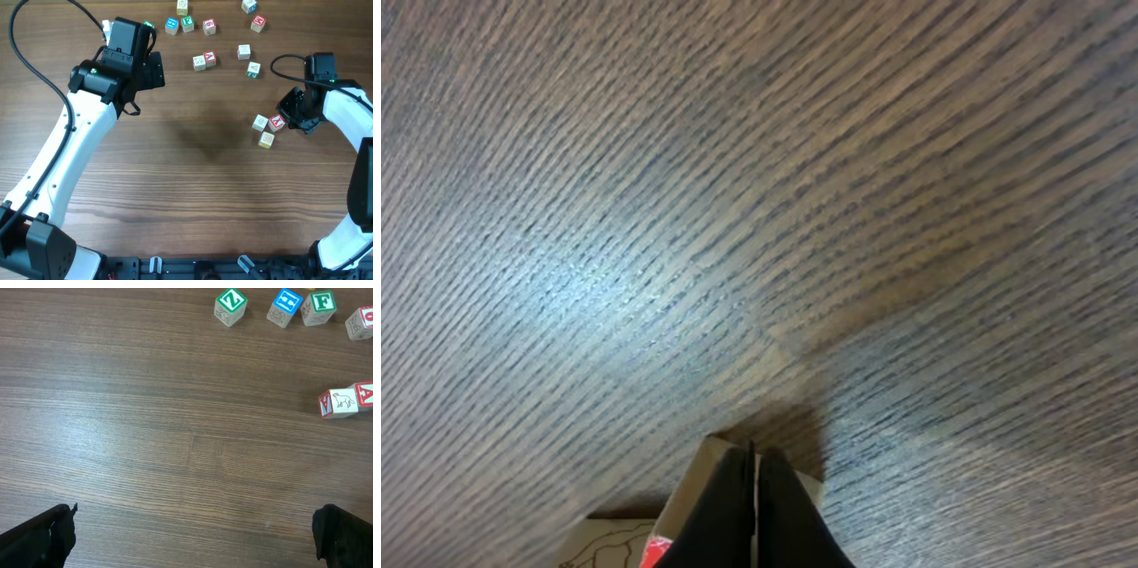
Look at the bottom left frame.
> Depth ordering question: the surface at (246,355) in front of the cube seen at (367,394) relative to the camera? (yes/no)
No.
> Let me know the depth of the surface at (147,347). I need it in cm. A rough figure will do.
34 centimeters.
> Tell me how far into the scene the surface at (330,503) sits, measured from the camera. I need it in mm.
288 millimeters.
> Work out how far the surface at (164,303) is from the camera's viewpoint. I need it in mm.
352 millimeters.
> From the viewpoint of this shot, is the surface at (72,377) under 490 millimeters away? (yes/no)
Yes.
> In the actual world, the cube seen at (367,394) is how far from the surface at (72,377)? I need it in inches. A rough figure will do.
14 inches.
